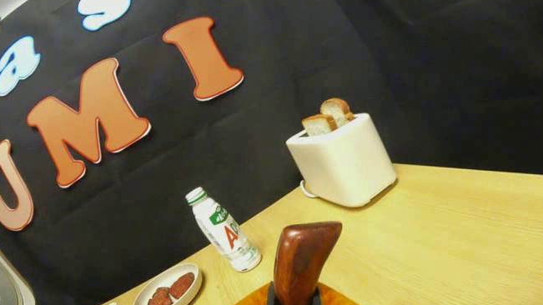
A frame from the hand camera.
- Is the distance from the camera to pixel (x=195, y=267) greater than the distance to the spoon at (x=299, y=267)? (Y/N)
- Y
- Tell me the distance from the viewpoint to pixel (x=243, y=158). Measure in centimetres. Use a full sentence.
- Pixel (x=243, y=158) sits 75.6cm from the camera.
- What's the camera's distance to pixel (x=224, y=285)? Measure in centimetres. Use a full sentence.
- Looking through the camera, pixel (x=224, y=285) is about 44.2cm away.
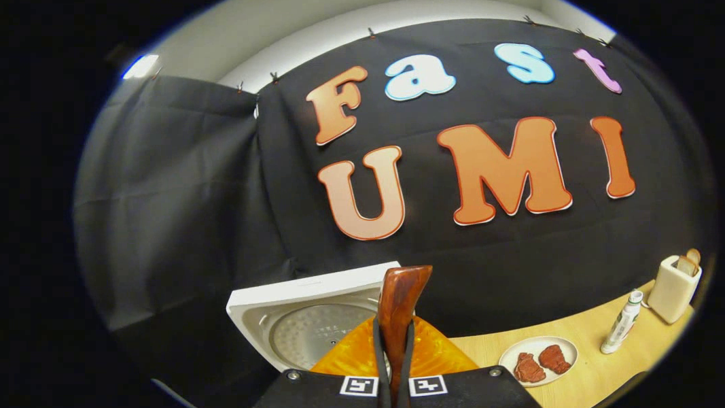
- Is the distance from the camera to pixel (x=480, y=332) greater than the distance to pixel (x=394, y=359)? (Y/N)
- Y
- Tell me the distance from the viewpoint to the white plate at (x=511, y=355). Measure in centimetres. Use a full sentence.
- The white plate at (x=511, y=355) sits 30.4cm from the camera.
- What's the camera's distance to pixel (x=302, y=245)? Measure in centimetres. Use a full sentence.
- Looking through the camera, pixel (x=302, y=245) is about 86.8cm away.
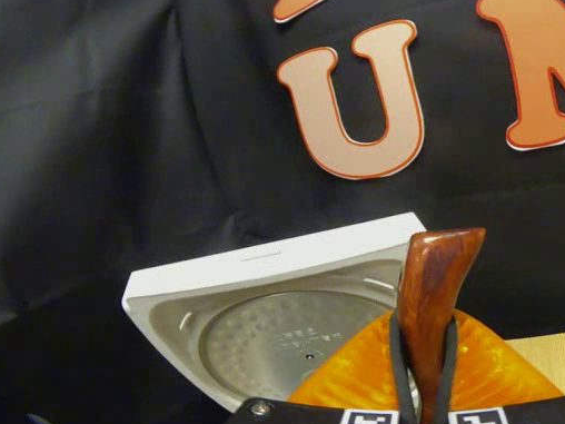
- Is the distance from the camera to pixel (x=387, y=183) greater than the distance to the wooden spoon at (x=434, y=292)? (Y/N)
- Y
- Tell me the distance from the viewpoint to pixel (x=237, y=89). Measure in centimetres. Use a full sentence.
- Pixel (x=237, y=89) sits 84.0cm from the camera.
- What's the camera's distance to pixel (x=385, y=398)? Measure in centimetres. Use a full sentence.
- Looking through the camera, pixel (x=385, y=398) is about 8.5cm away.
